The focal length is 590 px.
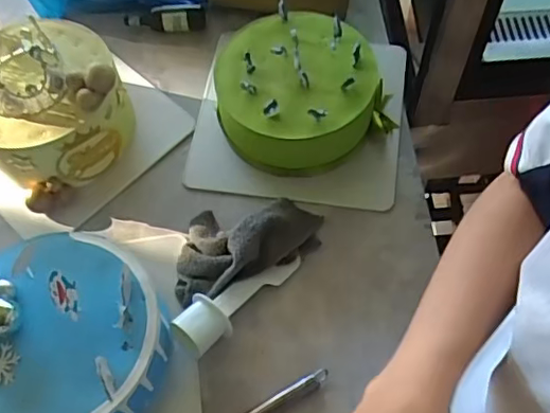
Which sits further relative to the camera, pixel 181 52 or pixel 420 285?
pixel 181 52

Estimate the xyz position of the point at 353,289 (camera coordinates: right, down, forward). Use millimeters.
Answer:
(91, 97, 689)

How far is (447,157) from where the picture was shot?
3.348 feet

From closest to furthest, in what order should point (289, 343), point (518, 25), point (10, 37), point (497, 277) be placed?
point (497, 277) → point (289, 343) → point (10, 37) → point (518, 25)

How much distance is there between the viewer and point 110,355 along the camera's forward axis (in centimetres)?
57.6

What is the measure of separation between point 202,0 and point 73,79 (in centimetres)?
30.2

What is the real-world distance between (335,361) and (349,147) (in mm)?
257

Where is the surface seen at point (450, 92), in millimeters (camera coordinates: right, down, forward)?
(247, -160, 845)

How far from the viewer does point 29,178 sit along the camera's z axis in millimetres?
736

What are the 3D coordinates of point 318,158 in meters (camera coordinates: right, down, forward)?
(0.053, -0.059, 0.729)

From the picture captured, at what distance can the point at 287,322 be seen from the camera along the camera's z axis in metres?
0.671

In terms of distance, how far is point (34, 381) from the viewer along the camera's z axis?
56.9cm

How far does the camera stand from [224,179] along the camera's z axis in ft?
2.507

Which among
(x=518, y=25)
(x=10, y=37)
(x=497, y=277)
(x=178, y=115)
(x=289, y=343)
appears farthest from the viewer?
(x=518, y=25)

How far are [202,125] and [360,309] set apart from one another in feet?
1.049

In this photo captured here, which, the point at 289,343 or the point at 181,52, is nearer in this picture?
the point at 289,343

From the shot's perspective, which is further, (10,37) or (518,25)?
(518,25)

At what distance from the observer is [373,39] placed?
34.05 inches

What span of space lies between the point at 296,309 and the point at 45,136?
35.7 centimetres

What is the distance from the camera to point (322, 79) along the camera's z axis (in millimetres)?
721

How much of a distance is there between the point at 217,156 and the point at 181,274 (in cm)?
17.1

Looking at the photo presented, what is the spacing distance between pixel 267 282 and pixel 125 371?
191 mm

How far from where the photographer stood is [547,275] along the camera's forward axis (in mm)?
303
